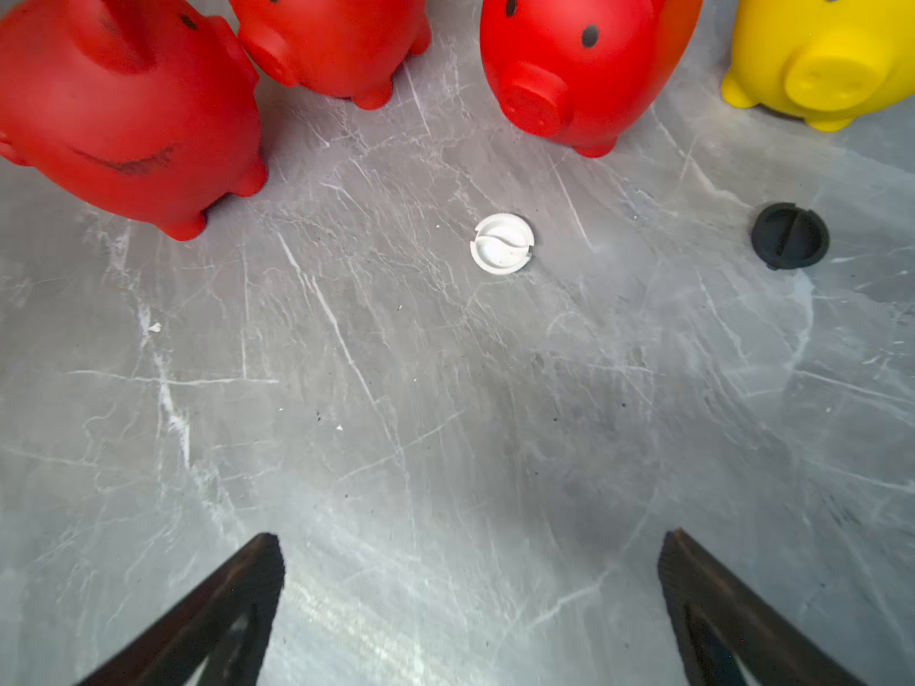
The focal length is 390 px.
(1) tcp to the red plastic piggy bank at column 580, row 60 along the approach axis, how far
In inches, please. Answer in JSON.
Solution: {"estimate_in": 5.3}
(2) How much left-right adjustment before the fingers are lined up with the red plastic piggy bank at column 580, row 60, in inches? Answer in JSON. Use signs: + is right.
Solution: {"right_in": 1.8}
